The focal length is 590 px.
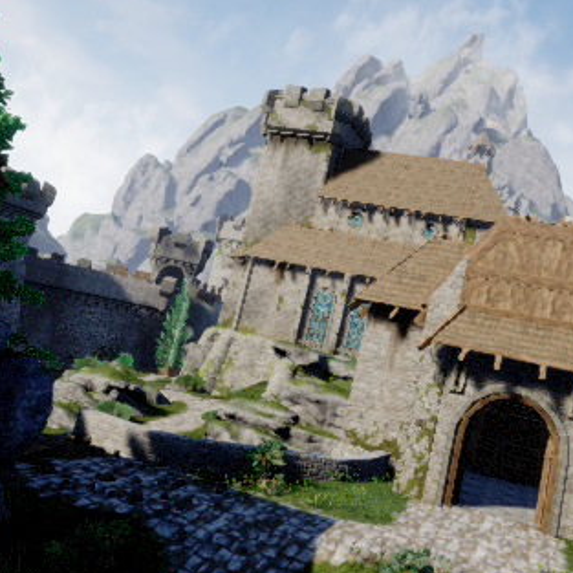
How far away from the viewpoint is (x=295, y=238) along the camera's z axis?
44994 millimetres

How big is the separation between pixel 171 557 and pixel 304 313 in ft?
102

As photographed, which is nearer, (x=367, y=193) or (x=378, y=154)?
(x=367, y=193)

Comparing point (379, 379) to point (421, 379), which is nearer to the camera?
point (421, 379)

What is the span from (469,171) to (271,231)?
16741 millimetres

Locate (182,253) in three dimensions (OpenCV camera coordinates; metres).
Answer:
(-11.49, -3.99, 71.53)

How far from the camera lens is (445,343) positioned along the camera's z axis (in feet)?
57.2

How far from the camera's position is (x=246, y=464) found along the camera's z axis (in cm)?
1776

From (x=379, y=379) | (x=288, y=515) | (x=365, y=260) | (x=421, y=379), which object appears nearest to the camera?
(x=288, y=515)

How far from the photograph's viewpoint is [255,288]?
4467 cm

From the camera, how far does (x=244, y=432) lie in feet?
87.1

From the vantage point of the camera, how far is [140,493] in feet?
45.9

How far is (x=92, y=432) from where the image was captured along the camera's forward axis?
18688mm

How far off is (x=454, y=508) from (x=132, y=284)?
53.9 metres

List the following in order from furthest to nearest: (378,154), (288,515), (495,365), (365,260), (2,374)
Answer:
(378,154)
(365,260)
(495,365)
(288,515)
(2,374)

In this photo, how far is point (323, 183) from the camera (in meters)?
47.2

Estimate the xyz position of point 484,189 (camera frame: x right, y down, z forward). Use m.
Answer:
(15.45, -7.56, 43.29)

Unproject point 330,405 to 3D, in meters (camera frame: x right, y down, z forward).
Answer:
(2.17, 5.34, 26.82)

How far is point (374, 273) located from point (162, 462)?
2661 centimetres

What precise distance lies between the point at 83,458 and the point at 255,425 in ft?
37.8

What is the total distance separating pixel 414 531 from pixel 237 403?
14.1 metres

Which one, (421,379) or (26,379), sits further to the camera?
(421,379)

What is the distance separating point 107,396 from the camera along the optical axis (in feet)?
105
